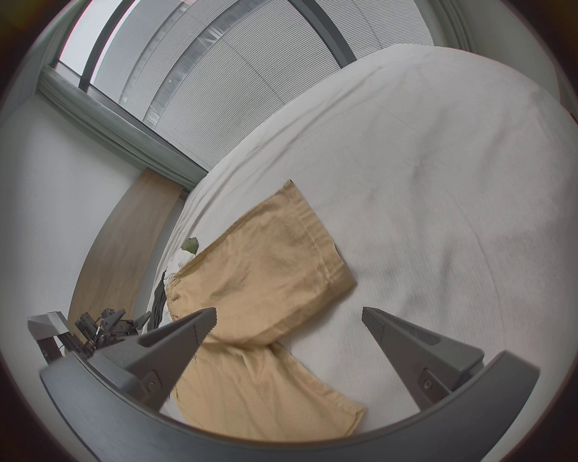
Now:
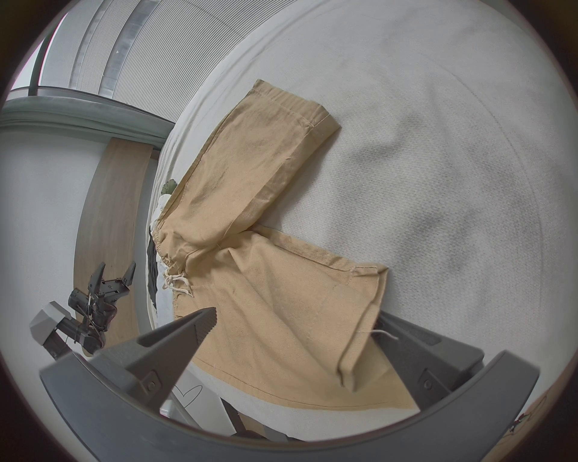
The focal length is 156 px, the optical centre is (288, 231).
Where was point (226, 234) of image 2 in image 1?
[242, 343]
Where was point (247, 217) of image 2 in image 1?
[263, 339]
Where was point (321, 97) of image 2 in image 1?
[344, 238]
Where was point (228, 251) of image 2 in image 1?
[241, 354]
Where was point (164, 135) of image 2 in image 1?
[196, 180]
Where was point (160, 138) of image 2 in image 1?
[191, 182]
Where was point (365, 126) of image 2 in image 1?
[377, 290]
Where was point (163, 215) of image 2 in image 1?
[180, 274]
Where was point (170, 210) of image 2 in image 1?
[188, 272]
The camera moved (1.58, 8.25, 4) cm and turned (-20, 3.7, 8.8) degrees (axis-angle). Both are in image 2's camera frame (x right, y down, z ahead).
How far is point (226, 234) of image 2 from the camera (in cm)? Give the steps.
Same point in image 1: (242, 343)
Lens distortion: too large to triangulate
Estimated depth: about 16.5 cm
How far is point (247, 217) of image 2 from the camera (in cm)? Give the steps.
Same point in image 1: (263, 339)
Lens distortion: too large to triangulate
Estimated depth: about 15.3 cm
